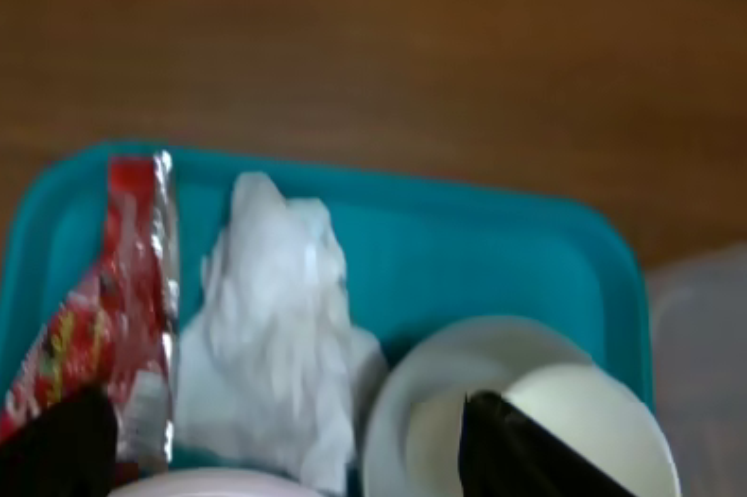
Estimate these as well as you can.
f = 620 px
Does the crinkled red snack wrapper lie within pixel columns 0 to width / 2?
yes

If the crinkled red snack wrapper were moved halfway toward the white tissue, would it then be left of the white tissue in the camera's view?
yes

